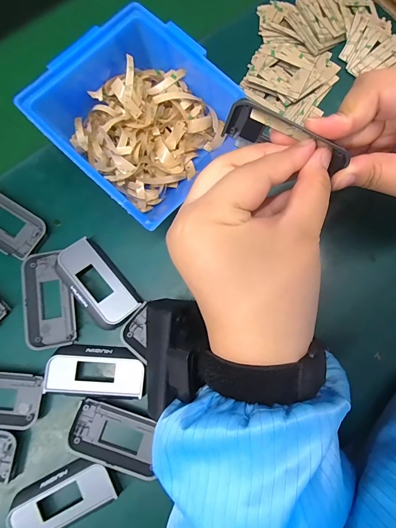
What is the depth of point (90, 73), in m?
0.22
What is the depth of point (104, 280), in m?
0.24
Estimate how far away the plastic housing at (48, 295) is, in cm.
25.0
